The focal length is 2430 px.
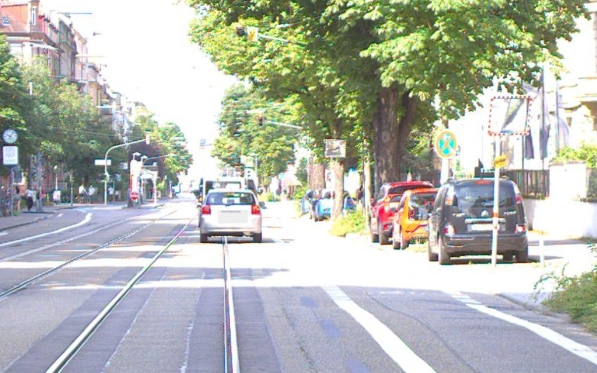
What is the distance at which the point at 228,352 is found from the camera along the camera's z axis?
920 inches

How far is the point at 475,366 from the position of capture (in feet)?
72.3

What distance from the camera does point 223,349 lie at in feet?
78.6

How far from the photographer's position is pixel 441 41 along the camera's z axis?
54.0 m

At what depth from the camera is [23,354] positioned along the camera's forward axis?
23.0 meters

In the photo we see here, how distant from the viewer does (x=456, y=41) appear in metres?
55.6

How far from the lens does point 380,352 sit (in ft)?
77.2
